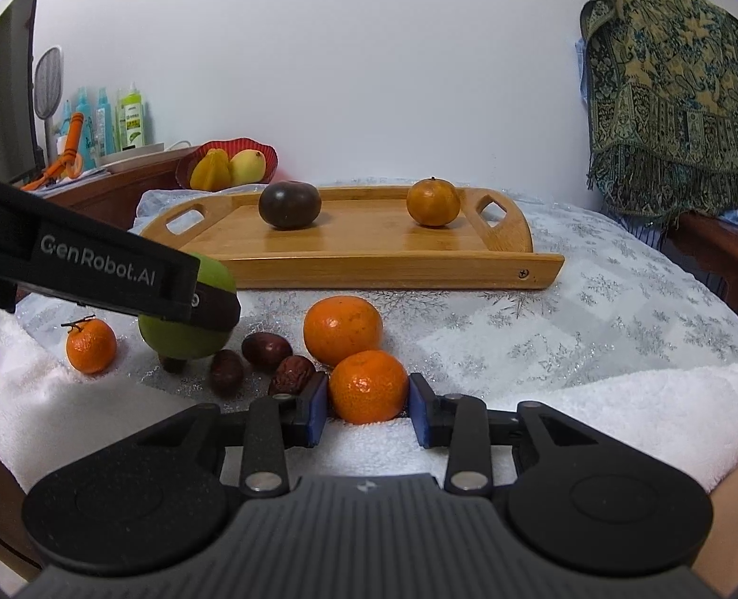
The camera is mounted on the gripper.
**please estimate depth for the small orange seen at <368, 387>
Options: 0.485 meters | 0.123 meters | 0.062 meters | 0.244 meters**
0.123 meters

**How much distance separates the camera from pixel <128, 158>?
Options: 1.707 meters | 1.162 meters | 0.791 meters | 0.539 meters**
0.539 meters

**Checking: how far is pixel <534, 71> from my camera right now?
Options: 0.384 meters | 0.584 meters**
0.584 meters

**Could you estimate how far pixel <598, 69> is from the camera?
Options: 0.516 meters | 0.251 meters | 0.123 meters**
0.516 meters

